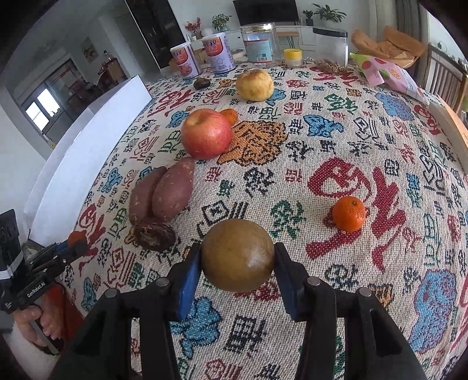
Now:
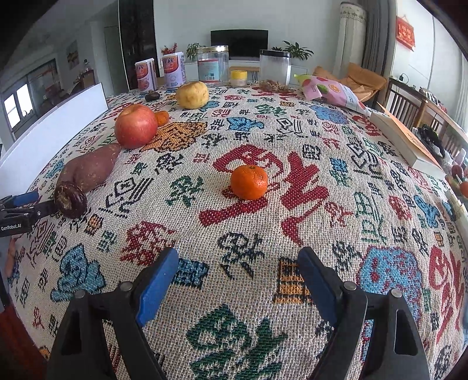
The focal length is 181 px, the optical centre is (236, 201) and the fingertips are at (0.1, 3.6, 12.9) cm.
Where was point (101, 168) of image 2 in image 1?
[182, 195]
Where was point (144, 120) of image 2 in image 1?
[219, 130]
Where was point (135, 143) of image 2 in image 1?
[211, 156]
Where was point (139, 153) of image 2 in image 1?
[218, 165]
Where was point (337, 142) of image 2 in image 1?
[412, 155]
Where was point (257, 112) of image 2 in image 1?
[330, 108]
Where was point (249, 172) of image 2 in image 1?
[353, 209]
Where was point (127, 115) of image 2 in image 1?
[196, 125]
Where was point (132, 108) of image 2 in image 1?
[197, 114]
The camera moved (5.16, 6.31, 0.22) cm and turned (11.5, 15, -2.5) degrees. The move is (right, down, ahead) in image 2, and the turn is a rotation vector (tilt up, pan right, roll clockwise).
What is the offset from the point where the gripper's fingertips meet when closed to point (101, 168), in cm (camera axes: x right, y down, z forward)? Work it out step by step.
Match in image 1: (182, 195)
Lens distortion: too large to triangulate
Estimated depth ~ 16.3 cm
Right of the camera ~ -15.7 cm
Down from the camera ~ -3.7 cm
From the fingertips = (right, down, depth) - fingertips = (-15.7, -3.7, 16.3) - (0.1, 3.6, 12.9) = (-15.8, -7.3, 3.4) cm
If I closed now, would that point be between the fingertips? no
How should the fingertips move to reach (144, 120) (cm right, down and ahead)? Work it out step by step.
Match in image 1: (219, 130)
Lens distortion: too large to triangulate
Estimated depth ~ 20.0 cm
Right of the camera ~ -12.2 cm
Down from the camera ~ -10.7 cm
From the fingertips = (right, down, depth) - fingertips = (-12.2, -10.7, 20.0) - (0.1, 3.6, 12.9) = (-12.3, -14.3, 7.1) cm
If I closed now, would that point be between the fingertips? no
